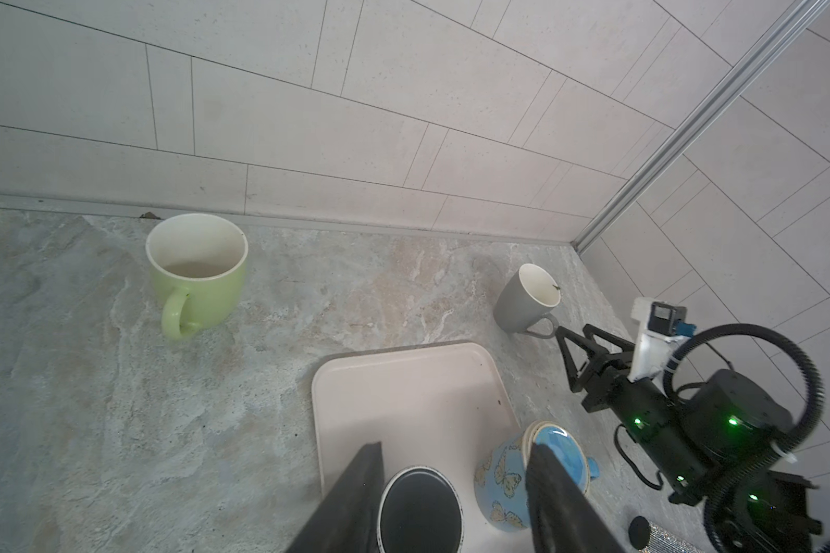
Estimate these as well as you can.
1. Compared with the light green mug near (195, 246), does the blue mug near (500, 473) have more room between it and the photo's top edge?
Yes
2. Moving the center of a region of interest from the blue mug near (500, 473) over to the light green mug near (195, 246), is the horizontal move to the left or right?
Left
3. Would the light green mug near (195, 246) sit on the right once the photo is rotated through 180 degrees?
Yes
